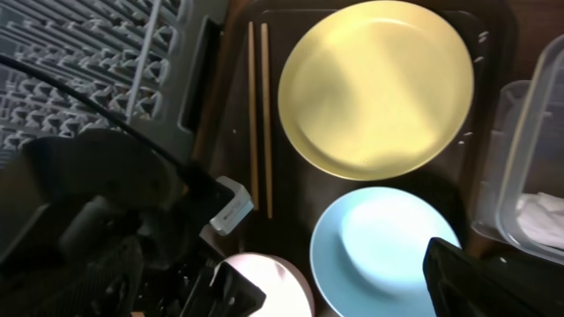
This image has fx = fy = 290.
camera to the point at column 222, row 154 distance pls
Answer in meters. The depth of the point at column 222, row 154 is 0.36 metres.
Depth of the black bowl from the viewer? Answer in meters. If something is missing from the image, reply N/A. N/A
